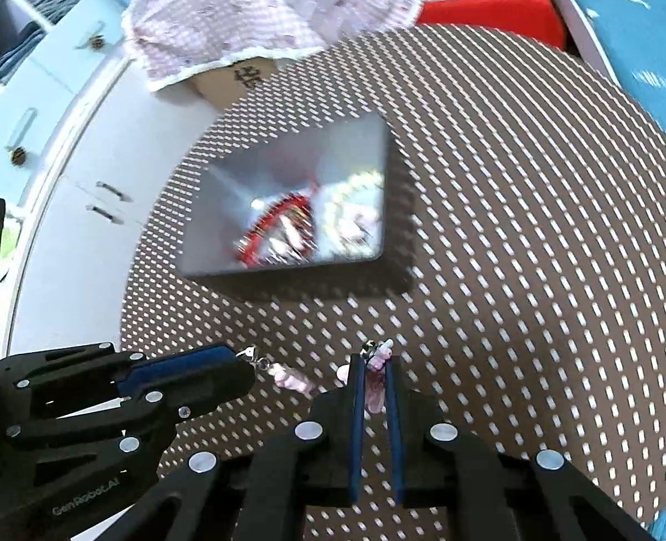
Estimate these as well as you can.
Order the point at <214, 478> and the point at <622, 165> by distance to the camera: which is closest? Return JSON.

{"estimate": "point at <214, 478>"}

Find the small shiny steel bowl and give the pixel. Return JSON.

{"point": null}

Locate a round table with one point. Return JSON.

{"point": [568, 252]}

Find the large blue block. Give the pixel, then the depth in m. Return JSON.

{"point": null, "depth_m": null}

